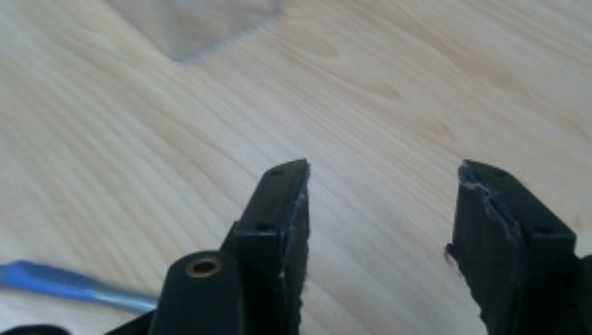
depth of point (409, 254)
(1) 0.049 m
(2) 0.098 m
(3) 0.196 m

3

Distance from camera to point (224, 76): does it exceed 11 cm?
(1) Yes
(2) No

1

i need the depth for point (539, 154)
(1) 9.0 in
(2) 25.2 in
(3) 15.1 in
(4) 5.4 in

1

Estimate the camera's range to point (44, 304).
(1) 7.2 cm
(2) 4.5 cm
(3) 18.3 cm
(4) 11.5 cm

3

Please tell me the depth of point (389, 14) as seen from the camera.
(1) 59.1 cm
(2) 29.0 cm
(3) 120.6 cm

2

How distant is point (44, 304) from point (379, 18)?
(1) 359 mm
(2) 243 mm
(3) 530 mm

2

